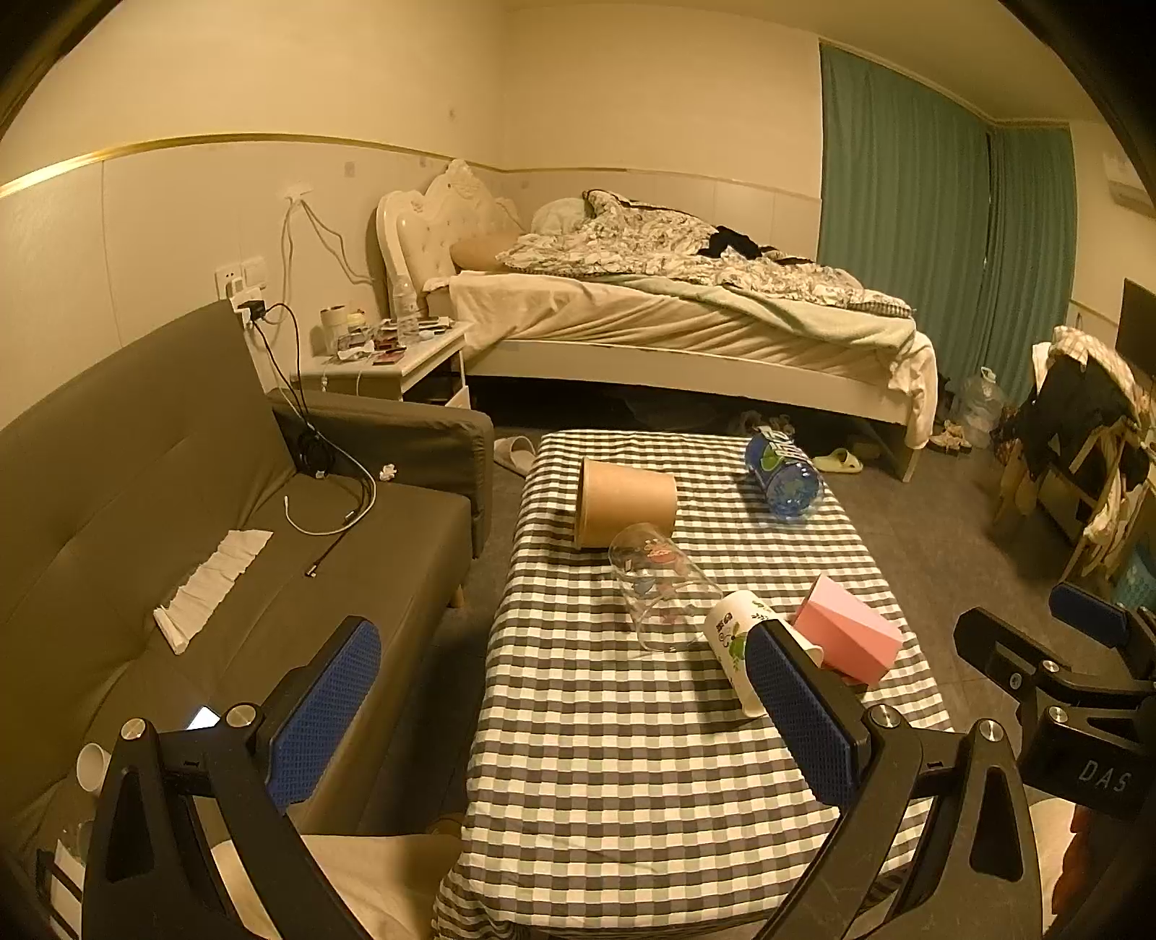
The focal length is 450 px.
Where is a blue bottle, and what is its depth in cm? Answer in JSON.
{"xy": [788, 478], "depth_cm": 45.3}
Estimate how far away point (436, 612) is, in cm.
75.7
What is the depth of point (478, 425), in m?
0.844
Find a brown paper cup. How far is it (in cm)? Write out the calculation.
Position in the image: (615, 497)
Opposite edges: (577, 502), (676, 514)
Apparent size = √((676 - 577)² + (514 - 502)²) = 100 px
Actual size ≈ 9.1 cm
Distance from the camera = focal length · actual size / apparent size = 450 · 9.1 / 100 = 41.0 cm
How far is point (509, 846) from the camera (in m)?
0.210
